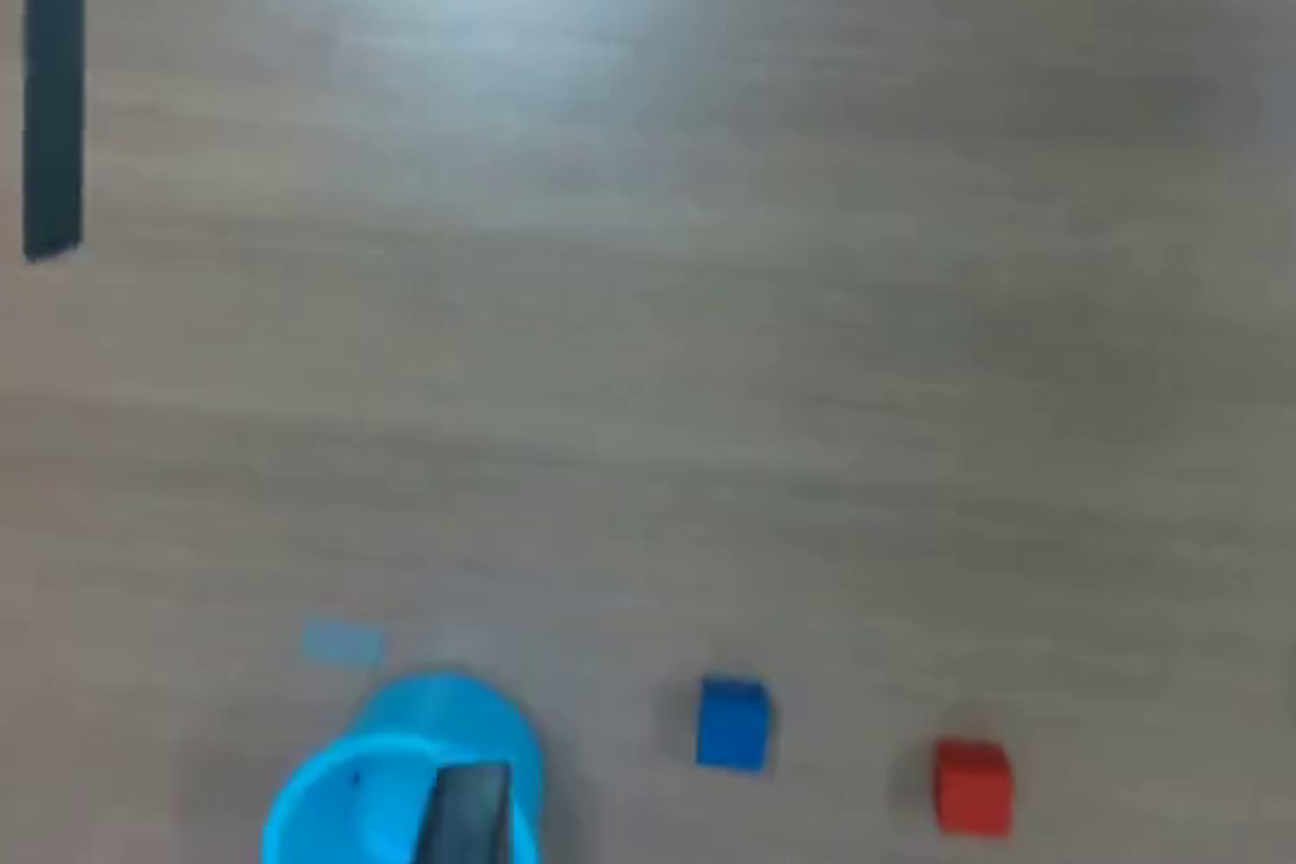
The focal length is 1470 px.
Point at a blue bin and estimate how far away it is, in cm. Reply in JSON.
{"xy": [355, 797], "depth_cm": 59.6}
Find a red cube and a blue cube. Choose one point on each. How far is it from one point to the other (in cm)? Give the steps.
Red cube: pixel (968, 785), depth ≈ 55.4 cm
Blue cube: pixel (734, 722), depth ≈ 55.8 cm
Offset in the image plane ≈ 8.9 cm
Depth offset = 55.8 - 55.4 = 0.4 cm
Distance = √(offset in the image plane² + depth offset²) = √(8.9² + 0.4²) = 8.9 cm
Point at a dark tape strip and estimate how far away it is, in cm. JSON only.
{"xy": [54, 42], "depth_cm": 56.4}
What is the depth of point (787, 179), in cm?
54.9
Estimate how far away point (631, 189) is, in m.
0.554
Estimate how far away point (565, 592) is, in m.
0.582
